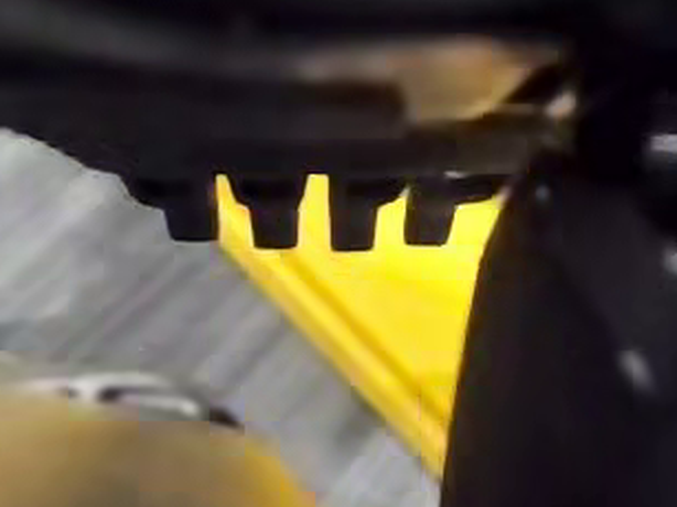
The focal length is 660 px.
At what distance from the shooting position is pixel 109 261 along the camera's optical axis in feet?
2.040

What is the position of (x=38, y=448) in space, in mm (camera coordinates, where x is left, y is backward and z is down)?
(45, -96, 29)

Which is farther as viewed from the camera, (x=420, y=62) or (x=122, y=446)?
(x=122, y=446)

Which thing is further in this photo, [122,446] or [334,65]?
[122,446]

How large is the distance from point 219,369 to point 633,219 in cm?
61.1

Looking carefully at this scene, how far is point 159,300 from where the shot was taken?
627mm

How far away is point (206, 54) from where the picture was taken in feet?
0.182

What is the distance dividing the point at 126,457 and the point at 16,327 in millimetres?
558

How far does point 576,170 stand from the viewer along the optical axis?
0.175 feet

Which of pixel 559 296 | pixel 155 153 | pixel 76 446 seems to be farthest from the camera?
pixel 76 446

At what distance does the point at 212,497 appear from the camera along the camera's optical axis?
9.9cm

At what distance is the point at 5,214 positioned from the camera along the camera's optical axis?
60.9 cm

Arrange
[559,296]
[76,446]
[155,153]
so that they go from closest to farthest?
[559,296], [155,153], [76,446]

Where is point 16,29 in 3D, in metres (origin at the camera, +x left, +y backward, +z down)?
(0.026, -0.054, -0.018)

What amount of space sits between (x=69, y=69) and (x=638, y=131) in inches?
1.85

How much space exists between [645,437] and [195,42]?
0.146 ft

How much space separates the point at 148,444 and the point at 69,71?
68mm

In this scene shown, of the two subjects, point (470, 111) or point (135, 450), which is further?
point (135, 450)

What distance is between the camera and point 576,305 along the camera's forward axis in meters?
0.049

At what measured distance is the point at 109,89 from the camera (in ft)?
0.199

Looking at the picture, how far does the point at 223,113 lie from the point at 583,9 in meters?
0.032

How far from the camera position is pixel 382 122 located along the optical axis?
6.4 cm

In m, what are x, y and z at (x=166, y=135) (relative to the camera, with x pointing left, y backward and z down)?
(0.018, -0.069, -0.012)
